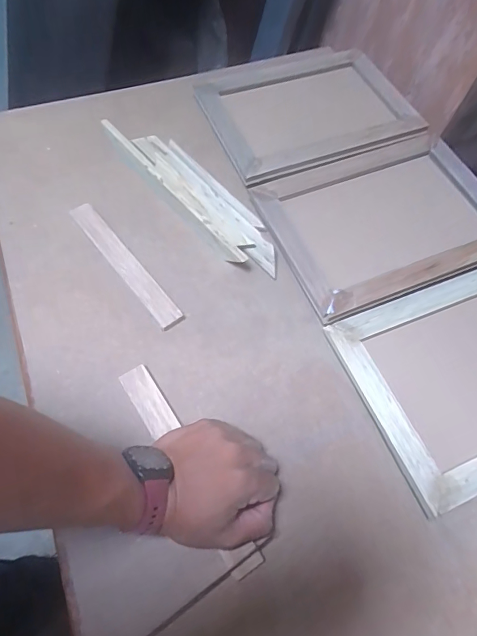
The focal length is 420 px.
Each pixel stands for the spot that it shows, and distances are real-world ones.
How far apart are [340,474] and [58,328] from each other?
0.336m

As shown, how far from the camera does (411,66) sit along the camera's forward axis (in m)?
0.674

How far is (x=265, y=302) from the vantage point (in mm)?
488

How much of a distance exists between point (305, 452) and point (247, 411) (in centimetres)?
7.0

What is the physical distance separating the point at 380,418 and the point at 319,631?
0.621 feet

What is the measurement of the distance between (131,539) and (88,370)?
170 mm

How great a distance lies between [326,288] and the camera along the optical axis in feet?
1.577

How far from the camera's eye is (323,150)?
1.870 feet

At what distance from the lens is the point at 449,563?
37.7cm

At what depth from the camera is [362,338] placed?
0.456 metres

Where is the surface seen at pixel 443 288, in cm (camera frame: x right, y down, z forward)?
(24.2, -3.4, 49.0)

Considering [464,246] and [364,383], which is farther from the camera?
[464,246]

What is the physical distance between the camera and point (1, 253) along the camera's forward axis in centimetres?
50.0

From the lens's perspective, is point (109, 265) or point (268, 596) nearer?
point (268, 596)

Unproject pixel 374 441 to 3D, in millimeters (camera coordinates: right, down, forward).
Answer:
(139, 126, 427)

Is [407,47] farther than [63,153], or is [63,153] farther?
[407,47]

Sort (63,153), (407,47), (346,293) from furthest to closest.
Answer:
(407,47)
(63,153)
(346,293)

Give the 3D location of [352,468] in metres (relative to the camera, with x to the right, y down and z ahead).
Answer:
(0.114, 0.150, 0.416)

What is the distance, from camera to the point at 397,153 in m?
0.590

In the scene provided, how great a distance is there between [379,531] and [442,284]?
0.283 metres

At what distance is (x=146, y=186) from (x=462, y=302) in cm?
41.6

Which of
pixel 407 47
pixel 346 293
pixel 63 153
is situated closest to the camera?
pixel 346 293

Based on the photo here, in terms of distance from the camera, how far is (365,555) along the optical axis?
0.379 m
